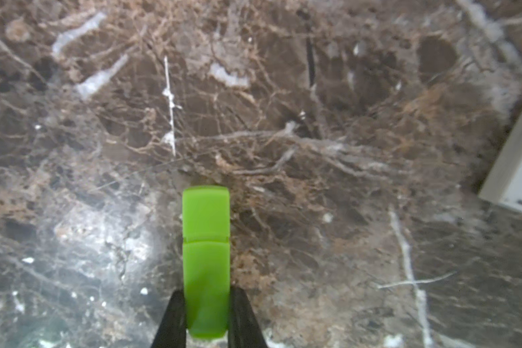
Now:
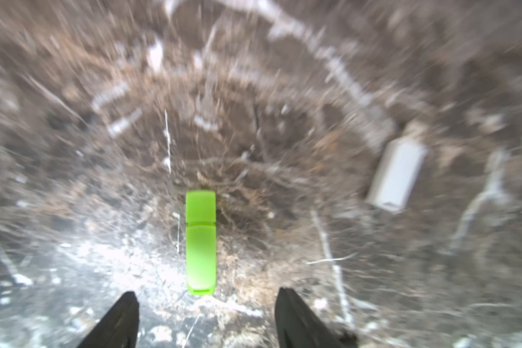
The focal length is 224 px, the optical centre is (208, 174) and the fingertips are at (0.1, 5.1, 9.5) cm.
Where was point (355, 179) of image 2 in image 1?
[463, 162]
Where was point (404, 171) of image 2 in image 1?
out of view
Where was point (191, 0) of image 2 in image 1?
out of view
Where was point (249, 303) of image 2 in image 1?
[290, 340]
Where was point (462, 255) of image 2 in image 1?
out of view
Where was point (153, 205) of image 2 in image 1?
[151, 203]
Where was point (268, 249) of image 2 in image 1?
[321, 267]
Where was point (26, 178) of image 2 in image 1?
out of view
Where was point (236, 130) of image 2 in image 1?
[278, 87]
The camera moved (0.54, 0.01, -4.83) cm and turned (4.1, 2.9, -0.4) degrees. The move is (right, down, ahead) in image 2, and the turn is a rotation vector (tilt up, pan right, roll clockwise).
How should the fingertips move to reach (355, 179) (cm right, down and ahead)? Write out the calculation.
In image 1: (463, 162)
Lens distortion: small
With the camera's turn undone = (463, 162) rotated by (-4.1, -2.9, 0.4) degrees = (438, 180)
Shift in x = 438 - 355 = 83 px
Pixels from centre = 438 - 208 = 230 px
Depth = (focal length × move right - pixels from centre × move ahead) / shift = (224 × 0.54 - 230 × (-4.83)) / 83 = (120.96 - (-1110.9)) / 83 = 1231.86 / 83 = 14.8 cm
Right of the camera = (x - centre x) × depth / focal length = (355 - 208) × 14.8 / 224 = 9.7 cm
Down from the camera = (y - centre y) × depth / focal length = (179 - 174) × 14.8 / 224 = 0.3 cm
From the fingertips = (right, down, depth) - fingertips = (9.7, 0.3, 14.8) - (0.1, 5.1, 9.5) = (9.6, -4.8, 5.3) cm
Between the fingers? no
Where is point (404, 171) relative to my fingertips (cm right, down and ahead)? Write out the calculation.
In image 1: out of view, so can't triangulate
Depth by eye ≈ 14.1 cm
Right of the camera = (x - centre x) × depth / focal length = (404 - 208) × 14.1 / 224 = 12.3 cm
Down from the camera = (y - centre y) × depth / focal length = (171 - 174) × 14.1 / 224 = -0.2 cm
From the fingertips = (right, down, depth) - fingertips = (12.3, -0.2, 14.1) - (0.1, 5.1, 9.5) = (12.2, -5.3, 4.6) cm
Between the fingers? no
